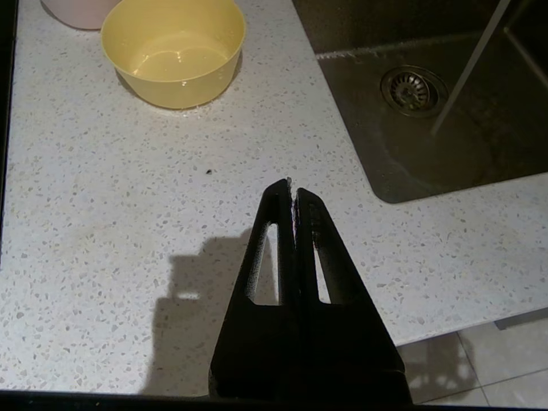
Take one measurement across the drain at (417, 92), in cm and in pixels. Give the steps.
True size ~ 10.7 cm
Endpoints: (384, 76), (442, 105)
Size in pixels = sqrt((442 - 384)**2 + (105 - 76)**2) = 65 px
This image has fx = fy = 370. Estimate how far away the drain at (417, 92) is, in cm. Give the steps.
Distance = focal length * true size / size in pixels = 370 * 10.7 / 65 = 60.9 cm
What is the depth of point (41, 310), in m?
0.252
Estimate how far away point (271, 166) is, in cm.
30.3
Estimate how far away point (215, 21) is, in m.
0.334
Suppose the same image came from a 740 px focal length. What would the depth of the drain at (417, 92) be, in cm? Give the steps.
Distance = focal length * true size / size in pixels = 740 * 10.7 / 65 = 121.8 cm
